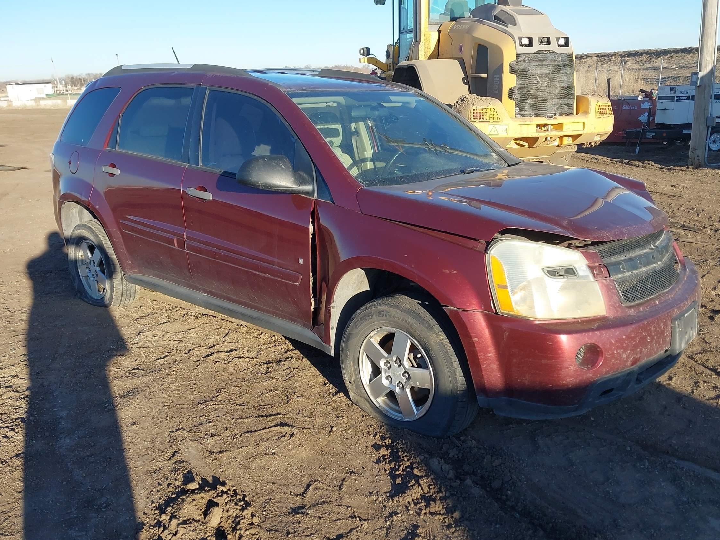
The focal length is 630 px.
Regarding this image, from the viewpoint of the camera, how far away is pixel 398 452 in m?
3.29

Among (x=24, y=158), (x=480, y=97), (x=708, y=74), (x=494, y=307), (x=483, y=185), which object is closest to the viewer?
(x=494, y=307)

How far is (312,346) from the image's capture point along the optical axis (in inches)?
159

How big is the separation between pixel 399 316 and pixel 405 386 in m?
0.41

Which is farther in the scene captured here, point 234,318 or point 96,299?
point 96,299

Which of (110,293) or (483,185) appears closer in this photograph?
(483,185)

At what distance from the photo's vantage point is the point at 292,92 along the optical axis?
396cm

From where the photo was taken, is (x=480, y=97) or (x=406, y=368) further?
(x=480, y=97)

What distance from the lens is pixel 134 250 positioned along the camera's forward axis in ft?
16.0

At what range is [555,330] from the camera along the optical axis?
2838 mm

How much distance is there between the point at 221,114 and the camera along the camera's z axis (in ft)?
13.7

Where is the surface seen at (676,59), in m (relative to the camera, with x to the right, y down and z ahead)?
(27.07, -17.98, 52.97)

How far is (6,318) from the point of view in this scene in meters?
5.31

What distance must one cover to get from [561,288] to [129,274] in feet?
11.5

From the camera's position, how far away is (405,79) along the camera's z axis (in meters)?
10.5

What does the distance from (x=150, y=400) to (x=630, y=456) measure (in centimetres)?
278

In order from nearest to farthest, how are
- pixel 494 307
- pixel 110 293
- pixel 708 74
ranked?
1. pixel 494 307
2. pixel 110 293
3. pixel 708 74

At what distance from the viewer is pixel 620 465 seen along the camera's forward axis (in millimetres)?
3099

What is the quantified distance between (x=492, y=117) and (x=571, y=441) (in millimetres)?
6342

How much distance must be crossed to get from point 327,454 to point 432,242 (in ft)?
4.10

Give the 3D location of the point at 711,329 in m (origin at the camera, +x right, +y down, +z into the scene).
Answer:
(2.63, 0.45, 4.62)

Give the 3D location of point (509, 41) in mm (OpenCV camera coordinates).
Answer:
(2293, -3497, 9560)

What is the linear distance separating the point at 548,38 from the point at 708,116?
480cm
